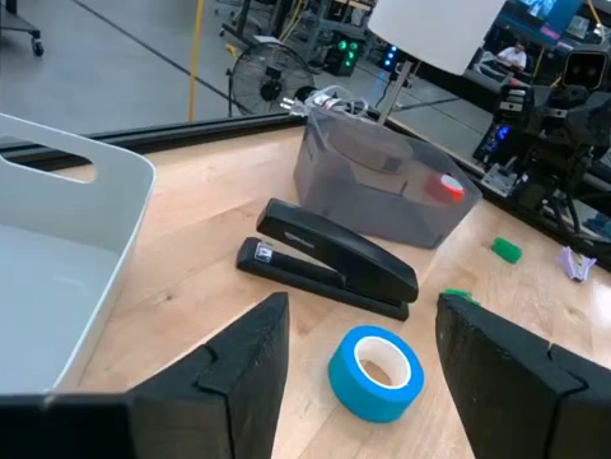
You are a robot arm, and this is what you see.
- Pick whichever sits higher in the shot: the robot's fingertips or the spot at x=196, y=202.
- The spot at x=196, y=202 is higher in the shot.
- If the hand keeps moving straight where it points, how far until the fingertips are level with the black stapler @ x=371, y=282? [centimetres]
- Around 21.4cm to go.
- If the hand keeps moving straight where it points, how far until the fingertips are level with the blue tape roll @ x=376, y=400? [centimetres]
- Around 10.9cm to go.
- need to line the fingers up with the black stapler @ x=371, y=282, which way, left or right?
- I'd say right.
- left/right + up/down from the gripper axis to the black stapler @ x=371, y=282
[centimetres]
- Go 3.0cm to the right and 10.0cm down.
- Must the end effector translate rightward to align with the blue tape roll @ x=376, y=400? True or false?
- True
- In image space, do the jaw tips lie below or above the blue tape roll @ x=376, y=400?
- The jaw tips appear above the blue tape roll @ x=376, y=400 in the image.
